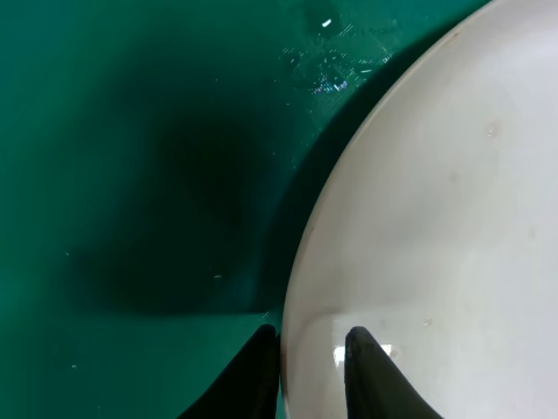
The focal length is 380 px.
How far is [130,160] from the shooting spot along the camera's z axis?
9.8 cm

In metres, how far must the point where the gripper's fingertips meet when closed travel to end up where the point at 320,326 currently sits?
0.007

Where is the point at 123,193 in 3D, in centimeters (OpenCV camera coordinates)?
(-3.9, -0.4, 10.0)

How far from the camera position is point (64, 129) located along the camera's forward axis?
96mm

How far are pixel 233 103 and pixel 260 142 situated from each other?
0.012m

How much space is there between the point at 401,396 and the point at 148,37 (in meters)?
0.094

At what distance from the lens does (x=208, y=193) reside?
10.1cm

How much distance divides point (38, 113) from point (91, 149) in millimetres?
14

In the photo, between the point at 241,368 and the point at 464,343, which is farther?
the point at 464,343

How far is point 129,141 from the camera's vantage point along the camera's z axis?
0.319 feet

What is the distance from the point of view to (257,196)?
4.00 inches

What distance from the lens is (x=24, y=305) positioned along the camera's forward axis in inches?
4.14

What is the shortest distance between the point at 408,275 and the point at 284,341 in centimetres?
3.8

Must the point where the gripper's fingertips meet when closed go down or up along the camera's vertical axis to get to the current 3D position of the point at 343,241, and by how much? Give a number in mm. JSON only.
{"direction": "up", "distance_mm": 26}

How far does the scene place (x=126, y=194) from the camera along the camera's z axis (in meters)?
0.100

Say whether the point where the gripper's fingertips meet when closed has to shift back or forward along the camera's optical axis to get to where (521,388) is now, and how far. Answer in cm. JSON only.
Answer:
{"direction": "forward", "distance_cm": 2.1}

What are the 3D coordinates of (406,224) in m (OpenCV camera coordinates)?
(0.034, 0.004, 0.099)

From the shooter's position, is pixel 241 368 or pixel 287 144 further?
pixel 287 144

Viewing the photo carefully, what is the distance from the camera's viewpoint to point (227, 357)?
112 millimetres

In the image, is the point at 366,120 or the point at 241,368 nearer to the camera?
the point at 241,368

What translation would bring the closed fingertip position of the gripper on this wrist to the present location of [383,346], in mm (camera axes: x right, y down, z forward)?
(21, 5, 9)

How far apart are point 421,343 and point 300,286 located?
0.041m

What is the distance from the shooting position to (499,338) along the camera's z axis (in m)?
0.110

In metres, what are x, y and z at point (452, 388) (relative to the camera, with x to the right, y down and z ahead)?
(0.054, 0.055, 0.111)

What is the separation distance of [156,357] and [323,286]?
0.052 meters
